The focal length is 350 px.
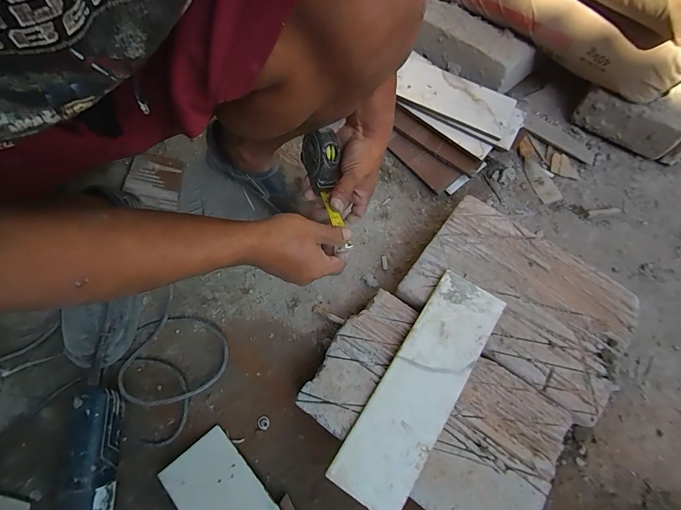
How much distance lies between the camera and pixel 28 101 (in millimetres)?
167

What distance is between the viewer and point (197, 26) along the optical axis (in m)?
0.217

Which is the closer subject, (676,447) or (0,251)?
(0,251)

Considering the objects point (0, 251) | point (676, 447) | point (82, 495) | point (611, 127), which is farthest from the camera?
point (611, 127)

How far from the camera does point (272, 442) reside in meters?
0.497

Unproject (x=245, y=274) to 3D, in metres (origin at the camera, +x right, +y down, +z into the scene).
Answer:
(-0.157, 0.032, 0.578)

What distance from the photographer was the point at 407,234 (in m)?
0.614

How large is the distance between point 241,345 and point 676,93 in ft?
2.720

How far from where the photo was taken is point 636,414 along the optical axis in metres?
0.490

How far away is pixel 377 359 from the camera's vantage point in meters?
0.468

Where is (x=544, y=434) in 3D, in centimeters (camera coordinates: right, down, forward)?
(25.1, 22.1, 42.8)

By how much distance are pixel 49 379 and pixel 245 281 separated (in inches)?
12.63

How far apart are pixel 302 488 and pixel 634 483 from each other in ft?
1.443

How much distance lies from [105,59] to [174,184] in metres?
0.482

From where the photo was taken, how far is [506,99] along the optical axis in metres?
0.633

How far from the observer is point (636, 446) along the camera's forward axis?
1.567 feet

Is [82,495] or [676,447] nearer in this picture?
[82,495]

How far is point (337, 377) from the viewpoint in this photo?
1.506 ft

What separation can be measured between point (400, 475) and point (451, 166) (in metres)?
0.489

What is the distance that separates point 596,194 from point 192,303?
0.714 meters

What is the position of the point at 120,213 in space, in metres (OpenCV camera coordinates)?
(-0.186, -0.035, 0.294)

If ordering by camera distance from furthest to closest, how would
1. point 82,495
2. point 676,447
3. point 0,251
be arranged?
point 676,447
point 82,495
point 0,251
